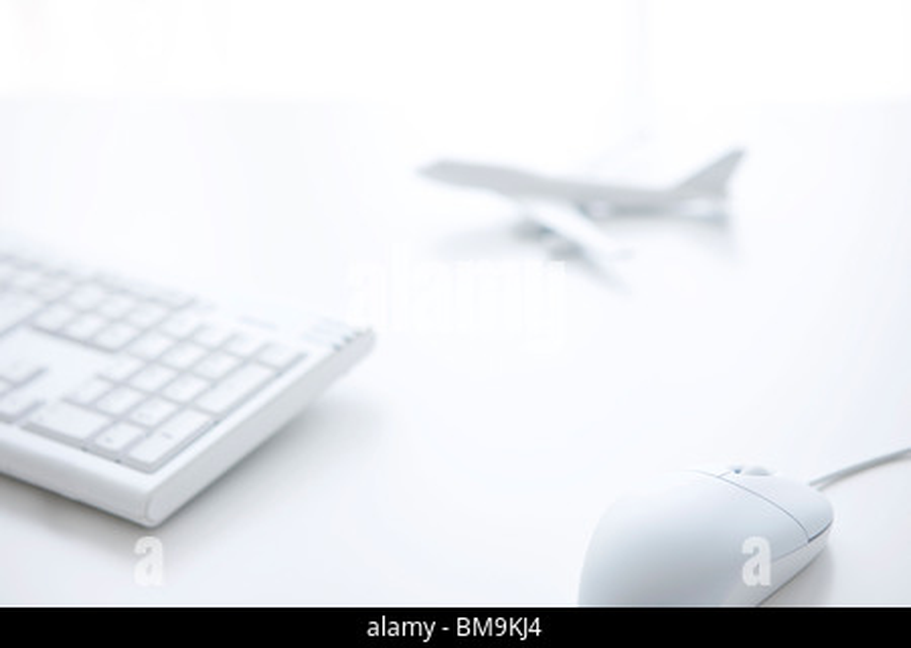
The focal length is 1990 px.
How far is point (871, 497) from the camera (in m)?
0.711
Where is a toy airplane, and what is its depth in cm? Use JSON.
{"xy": [588, 195], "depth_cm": 94.9}
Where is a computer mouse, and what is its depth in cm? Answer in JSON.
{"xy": [705, 541], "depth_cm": 64.8}
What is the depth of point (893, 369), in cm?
78.4
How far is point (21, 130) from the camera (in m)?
1.124
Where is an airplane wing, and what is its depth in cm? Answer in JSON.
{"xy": [575, 229], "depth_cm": 91.9}
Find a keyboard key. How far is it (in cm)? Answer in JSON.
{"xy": [169, 442], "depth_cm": 71.6}
